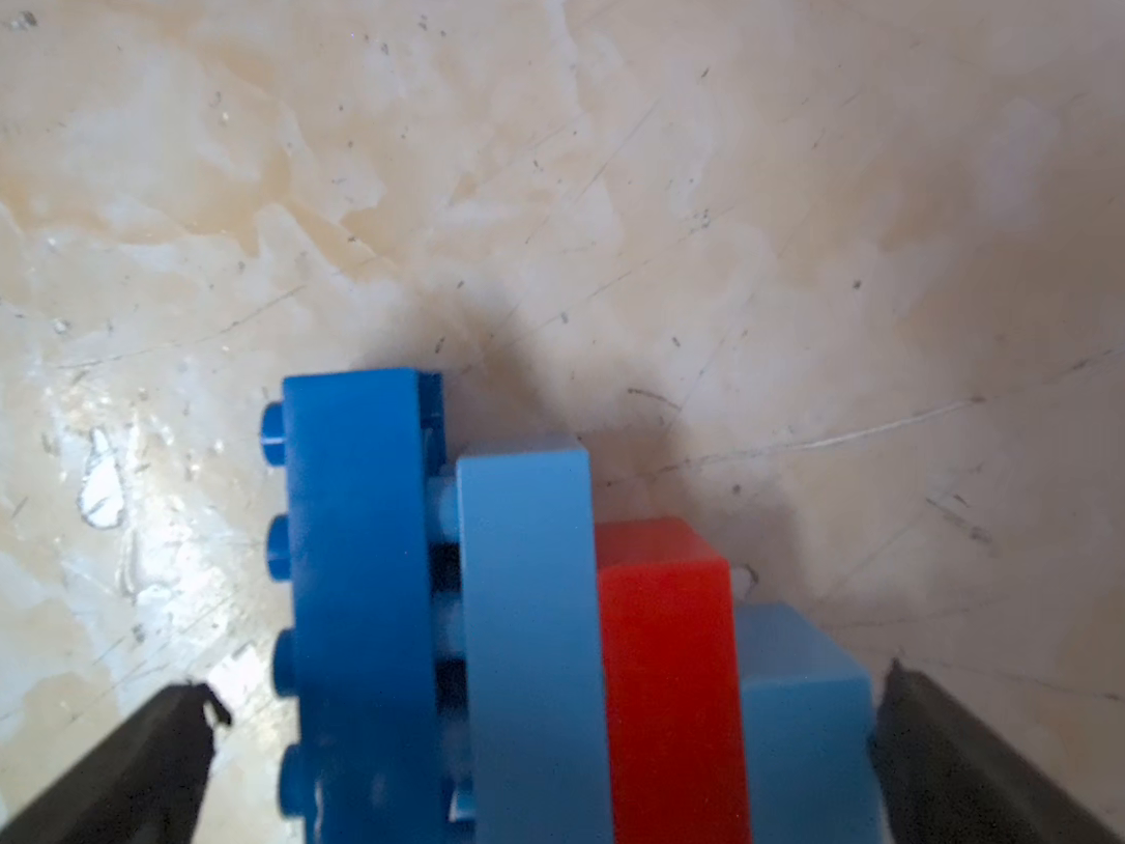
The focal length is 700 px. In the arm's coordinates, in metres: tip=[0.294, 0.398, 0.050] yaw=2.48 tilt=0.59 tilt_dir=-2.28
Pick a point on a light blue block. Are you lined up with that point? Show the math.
Light blue block: at (535, 644)
Going straight down, the gripper lands at: (537, 730)
Gap right in the image ≈ 0.000 m
Gap up in the image ≈ 0.011 m
Image right, in the arm's axes = (cos(yaw), sin(yaw)) = (cos(2.48), sin(2.48)) = (-0.789, 0.614)
Image up, in the arm's axes = (-sin(yaw), cos(yaw)) = (-0.614, -0.789)
Move = gap right · image right + gap up · image up = 0.000 · (-0.789, 0.614) + 0.011 · (-0.614, -0.789) = (-0.007, -0.009) m
Goal = tip + move = (0.294, 0.398) + (-0.007, -0.009) = (0.287, 0.389) m
Length of the move = √((-0.007)² + (-0.009)²) = 0.011 m
Lined up (within 0.02 m)? 0.011 < 0.02, so yes
